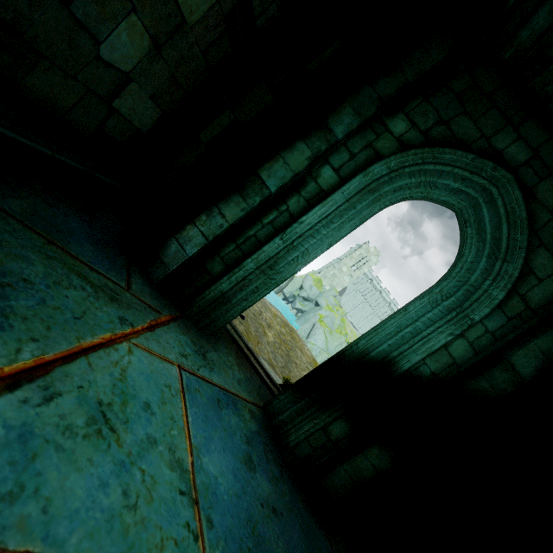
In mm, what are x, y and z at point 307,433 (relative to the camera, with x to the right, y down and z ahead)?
(401, 2052, 3617)

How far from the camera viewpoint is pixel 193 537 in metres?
1.89

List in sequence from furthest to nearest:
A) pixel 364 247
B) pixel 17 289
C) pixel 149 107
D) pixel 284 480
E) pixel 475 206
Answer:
1. pixel 364 247
2. pixel 149 107
3. pixel 475 206
4. pixel 284 480
5. pixel 17 289

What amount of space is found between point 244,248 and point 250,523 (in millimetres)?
2851

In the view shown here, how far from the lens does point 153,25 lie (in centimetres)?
312

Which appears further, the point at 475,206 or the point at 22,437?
the point at 475,206

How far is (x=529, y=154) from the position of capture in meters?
3.33

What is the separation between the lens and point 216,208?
3.61 meters

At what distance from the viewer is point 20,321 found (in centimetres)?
182

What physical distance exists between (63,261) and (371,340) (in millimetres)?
3645

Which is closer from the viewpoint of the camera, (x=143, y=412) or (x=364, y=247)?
(x=143, y=412)

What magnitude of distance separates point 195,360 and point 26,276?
1.86m

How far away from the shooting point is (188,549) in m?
1.81

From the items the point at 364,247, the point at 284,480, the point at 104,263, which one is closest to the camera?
the point at 104,263

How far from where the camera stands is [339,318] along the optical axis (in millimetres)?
39188

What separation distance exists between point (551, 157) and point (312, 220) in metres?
2.93

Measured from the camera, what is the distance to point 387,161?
347cm

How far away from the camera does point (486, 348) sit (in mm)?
3422

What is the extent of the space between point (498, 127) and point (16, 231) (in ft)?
16.9

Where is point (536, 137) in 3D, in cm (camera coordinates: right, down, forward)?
(312, -167, 333)

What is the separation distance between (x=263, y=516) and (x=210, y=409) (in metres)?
1.08

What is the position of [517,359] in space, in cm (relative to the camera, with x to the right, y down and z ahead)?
(288, 100, 331)

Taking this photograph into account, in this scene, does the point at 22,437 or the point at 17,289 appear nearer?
the point at 22,437
